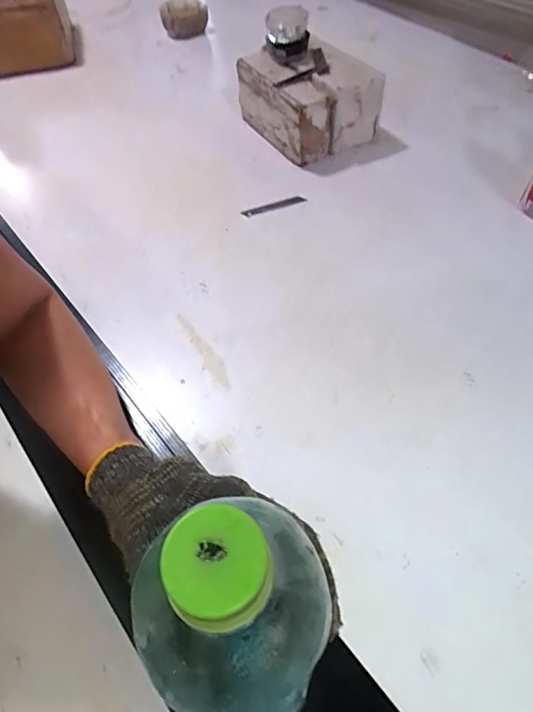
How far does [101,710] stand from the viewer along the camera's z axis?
358 mm

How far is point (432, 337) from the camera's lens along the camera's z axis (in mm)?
533

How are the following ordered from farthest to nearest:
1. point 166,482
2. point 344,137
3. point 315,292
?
point 344,137 → point 315,292 → point 166,482

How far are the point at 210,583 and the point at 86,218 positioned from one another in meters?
0.732

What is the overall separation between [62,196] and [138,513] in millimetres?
657

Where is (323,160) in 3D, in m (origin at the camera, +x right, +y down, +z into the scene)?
(0.095, -0.326, 0.769)

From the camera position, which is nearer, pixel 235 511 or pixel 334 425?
pixel 235 511

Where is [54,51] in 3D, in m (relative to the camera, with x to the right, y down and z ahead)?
(-0.454, -0.651, 0.987)

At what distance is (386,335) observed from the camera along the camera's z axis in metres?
0.548

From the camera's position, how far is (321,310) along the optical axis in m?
0.587

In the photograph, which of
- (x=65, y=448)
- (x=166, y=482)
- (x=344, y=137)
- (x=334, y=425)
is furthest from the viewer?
(x=344, y=137)

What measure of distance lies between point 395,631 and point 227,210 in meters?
0.597

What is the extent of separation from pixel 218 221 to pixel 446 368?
1.318ft

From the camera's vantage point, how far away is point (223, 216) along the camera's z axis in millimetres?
714

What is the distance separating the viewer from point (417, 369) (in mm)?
516

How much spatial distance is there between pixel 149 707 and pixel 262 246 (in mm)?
537

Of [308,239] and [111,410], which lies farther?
[308,239]

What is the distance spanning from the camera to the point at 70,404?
343 mm

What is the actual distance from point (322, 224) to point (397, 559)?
0.464 metres

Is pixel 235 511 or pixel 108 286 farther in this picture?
pixel 108 286

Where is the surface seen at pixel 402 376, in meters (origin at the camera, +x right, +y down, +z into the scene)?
(0.151, 0.022, 0.514)

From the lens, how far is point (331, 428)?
0.490 metres

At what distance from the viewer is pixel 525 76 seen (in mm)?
857
